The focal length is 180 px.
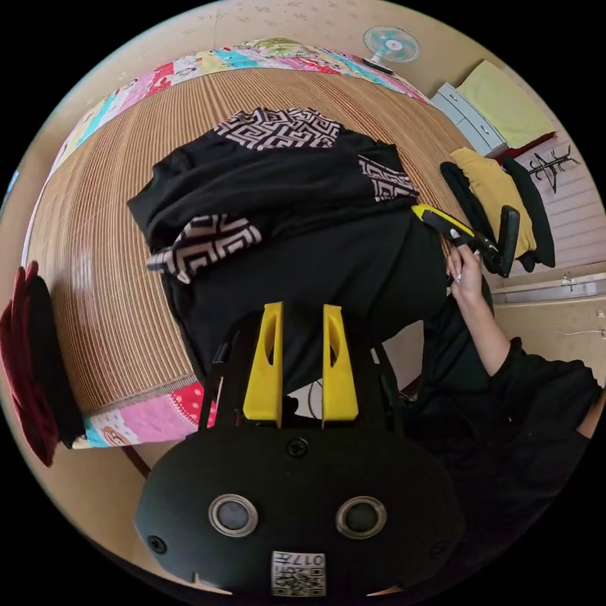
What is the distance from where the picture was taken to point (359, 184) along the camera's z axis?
0.835 ft

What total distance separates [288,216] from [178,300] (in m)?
0.187

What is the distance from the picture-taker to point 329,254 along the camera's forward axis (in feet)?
0.824

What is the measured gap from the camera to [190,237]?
172 millimetres

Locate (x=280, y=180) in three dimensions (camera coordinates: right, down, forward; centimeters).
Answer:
(-3.6, -18.5, 21.6)

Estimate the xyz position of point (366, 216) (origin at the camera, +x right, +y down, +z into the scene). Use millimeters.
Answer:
(103, -158, 270)

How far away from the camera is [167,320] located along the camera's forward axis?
0.208 m

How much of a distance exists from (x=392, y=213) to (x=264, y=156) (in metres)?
0.251

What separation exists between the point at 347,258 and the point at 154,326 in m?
0.303

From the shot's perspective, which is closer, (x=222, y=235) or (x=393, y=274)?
(x=222, y=235)

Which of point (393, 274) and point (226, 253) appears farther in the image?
point (393, 274)

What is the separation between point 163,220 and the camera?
0.167m

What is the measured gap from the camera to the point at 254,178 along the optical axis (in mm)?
206

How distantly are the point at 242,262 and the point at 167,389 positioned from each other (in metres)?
0.215

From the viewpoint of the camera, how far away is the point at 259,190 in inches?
7.84

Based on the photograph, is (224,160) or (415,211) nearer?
(224,160)

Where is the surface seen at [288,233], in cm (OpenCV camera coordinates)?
(-2.4, -10.4, 23.5)

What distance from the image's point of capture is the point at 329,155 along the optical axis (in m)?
0.244

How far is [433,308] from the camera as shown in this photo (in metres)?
0.314

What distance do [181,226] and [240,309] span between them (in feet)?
0.441

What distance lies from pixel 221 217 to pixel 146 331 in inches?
7.66
